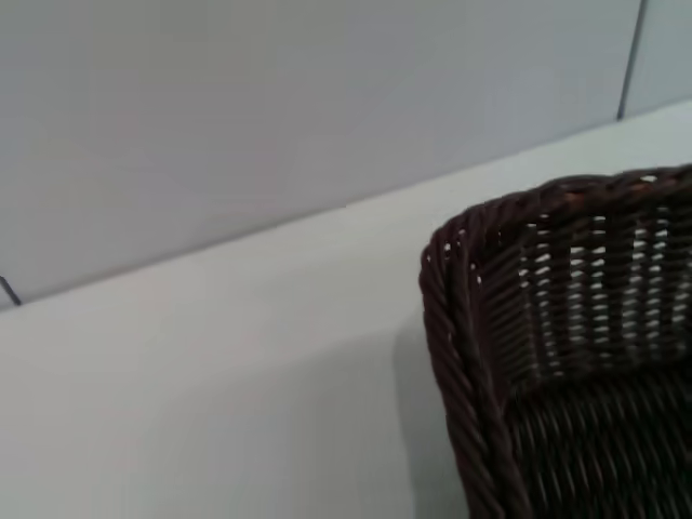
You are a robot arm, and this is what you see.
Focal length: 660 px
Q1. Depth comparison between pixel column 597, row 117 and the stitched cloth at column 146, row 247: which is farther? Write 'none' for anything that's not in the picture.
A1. none

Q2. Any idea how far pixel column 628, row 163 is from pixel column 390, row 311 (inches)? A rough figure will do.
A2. 8 inches

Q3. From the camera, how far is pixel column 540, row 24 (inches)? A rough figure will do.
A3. 17 inches

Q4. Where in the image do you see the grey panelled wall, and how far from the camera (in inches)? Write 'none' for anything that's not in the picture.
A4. column 270, row 109, 16 inches

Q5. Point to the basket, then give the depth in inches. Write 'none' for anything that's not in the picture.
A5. column 562, row 324, 14 inches

